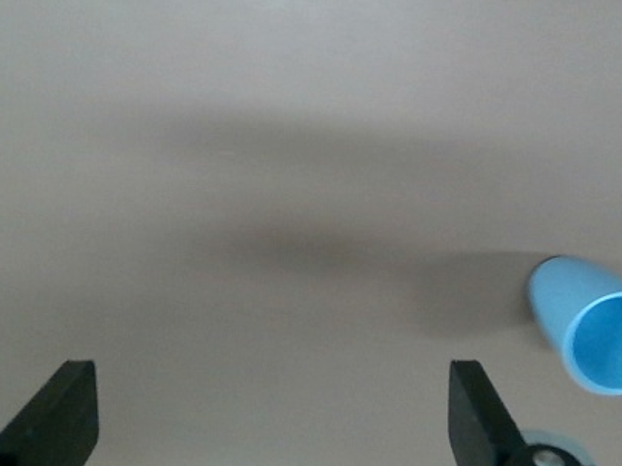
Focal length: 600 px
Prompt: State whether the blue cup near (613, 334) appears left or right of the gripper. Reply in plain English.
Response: It's right for the blue cup near (613, 334).

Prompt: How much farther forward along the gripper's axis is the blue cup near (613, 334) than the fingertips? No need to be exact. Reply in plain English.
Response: About 30cm along the axis.

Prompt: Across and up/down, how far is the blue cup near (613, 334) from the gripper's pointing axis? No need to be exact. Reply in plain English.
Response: Go 25cm to the right and 11cm down.

